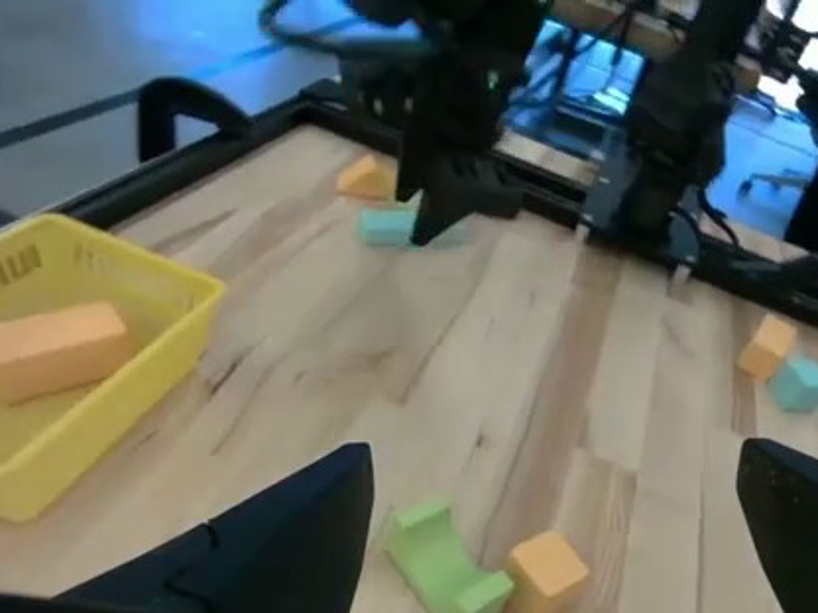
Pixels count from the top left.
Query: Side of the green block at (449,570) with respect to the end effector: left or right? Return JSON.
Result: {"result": "left"}
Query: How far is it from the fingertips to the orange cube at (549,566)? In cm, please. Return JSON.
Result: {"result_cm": 21.3}
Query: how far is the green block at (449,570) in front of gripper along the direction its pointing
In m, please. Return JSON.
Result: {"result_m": 0.157}
